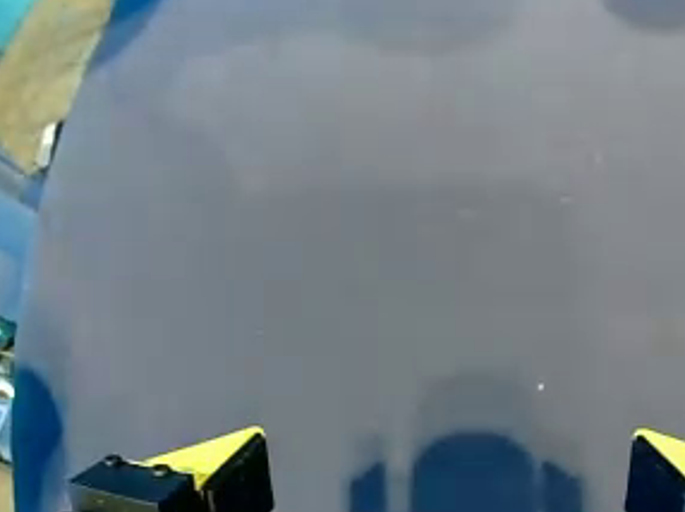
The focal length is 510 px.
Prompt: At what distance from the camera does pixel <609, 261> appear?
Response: Depth: 260 mm.

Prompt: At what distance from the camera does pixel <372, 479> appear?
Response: Depth: 259 mm.

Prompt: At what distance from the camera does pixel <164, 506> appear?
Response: Depth: 72 mm.

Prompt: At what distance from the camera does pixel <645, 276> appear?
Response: Depth: 252 mm.

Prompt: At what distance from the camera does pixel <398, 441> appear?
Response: Depth: 262 mm.

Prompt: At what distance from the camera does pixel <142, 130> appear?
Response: Depth: 383 mm.

